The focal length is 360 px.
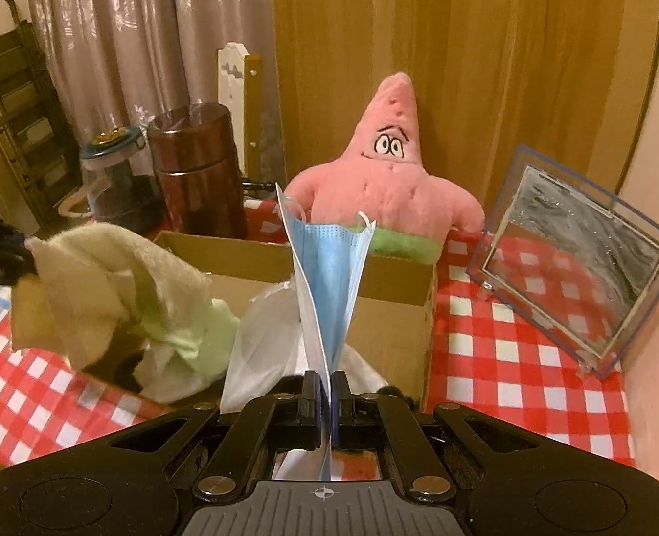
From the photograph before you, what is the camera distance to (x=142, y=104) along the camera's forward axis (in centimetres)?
144.7

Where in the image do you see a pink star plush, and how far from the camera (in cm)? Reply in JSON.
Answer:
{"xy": [388, 184], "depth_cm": 36.7}

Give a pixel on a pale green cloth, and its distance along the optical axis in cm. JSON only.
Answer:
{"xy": [197, 336], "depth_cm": 29.8}

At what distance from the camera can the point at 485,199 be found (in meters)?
0.481

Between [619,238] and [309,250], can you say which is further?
[619,238]

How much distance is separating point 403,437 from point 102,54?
193.4cm

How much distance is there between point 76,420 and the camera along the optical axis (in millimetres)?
297

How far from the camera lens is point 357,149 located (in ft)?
1.325

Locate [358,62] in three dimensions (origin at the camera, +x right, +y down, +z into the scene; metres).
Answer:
(0.037, -0.259, 0.408)

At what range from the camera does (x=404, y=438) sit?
70mm

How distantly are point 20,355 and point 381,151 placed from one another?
0.532 m

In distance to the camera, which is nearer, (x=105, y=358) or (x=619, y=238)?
(x=619, y=238)

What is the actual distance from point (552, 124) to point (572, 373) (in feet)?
0.999

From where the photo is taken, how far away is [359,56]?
0.402 meters

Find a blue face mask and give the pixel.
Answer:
(332, 287)

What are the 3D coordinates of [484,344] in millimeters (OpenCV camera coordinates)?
(167, 81, 364)

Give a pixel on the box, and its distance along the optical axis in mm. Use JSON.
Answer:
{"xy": [393, 287], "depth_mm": 397}

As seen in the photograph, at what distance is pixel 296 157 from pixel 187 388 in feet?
1.190

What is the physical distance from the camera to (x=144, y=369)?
0.304m

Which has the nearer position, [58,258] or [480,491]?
[480,491]

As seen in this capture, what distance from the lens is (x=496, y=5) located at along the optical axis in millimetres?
308
